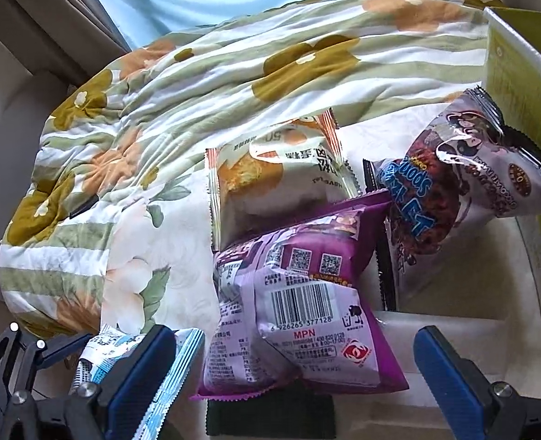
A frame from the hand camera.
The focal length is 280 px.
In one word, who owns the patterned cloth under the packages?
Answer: Unknown
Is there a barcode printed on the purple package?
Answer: Yes, the purple package has a barcode on it.
How far into the scene is the flowered quilt @ <210, 81>, counting from the camera (centimeters)? Round it. Reply in plain English.
Answer: Its depth is about 72cm.
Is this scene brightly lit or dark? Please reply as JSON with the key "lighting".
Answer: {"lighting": "bright"}
depth from camera for the orange bag @ <278, 174>
(in centimeters) Round it. Reply in plain English.
Answer: About 18cm.
Which of the spot at <387, 106> and the spot @ <467, 178> is the camera farther from? Reply in plain English.
Answer: That's the spot at <387, 106>.
What depth would a depth sensor at the camera report for the spot at <356, 353> (centimeters)? Round it. Reply in plain English.
Answer: It's about 11cm away.
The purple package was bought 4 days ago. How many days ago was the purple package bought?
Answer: The purple package was bought 4 days ago.
